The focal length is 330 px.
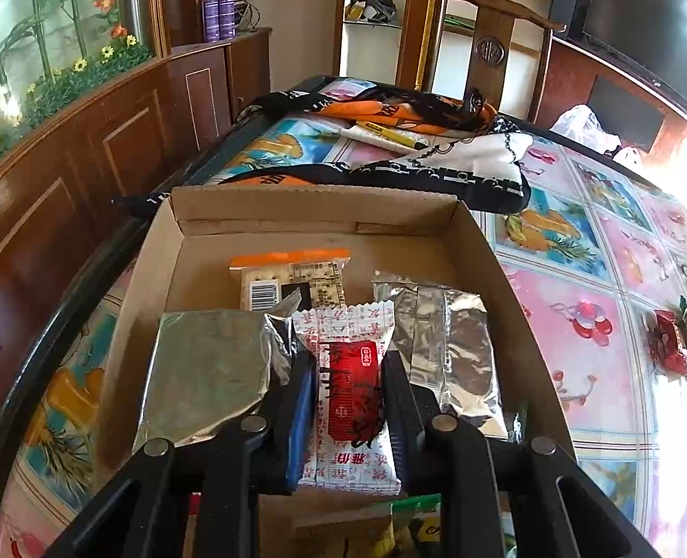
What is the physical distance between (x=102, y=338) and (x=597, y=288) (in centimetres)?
39.0

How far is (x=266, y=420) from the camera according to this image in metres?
0.08

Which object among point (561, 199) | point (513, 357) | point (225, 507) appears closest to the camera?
point (225, 507)

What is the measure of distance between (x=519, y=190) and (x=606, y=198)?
0.22m

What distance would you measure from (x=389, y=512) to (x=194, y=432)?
82mm

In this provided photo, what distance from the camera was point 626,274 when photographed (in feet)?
0.79

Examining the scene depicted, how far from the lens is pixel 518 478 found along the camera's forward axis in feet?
0.20

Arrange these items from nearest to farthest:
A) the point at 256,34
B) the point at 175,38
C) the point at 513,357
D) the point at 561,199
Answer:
1. the point at 513,357
2. the point at 561,199
3. the point at 175,38
4. the point at 256,34

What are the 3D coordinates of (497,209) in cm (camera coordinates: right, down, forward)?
(14.3, -6.5, 27.6)

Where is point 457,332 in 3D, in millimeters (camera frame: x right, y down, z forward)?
(58, 27, 158)

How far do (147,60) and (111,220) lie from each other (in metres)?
0.59

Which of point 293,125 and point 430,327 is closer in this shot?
point 430,327

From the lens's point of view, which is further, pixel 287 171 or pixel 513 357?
pixel 287 171

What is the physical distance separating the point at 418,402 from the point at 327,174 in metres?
0.22

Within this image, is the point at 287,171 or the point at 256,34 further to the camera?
the point at 256,34

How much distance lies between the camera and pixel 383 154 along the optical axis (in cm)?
32.9

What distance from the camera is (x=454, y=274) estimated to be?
0.22 meters

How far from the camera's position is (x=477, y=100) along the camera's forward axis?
32.6 cm

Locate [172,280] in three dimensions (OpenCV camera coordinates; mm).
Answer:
(-111, 1, 192)

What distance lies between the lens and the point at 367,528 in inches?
4.00

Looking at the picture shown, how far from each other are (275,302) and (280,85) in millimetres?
1631

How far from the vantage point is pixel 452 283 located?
21.4 cm

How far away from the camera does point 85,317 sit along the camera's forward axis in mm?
180
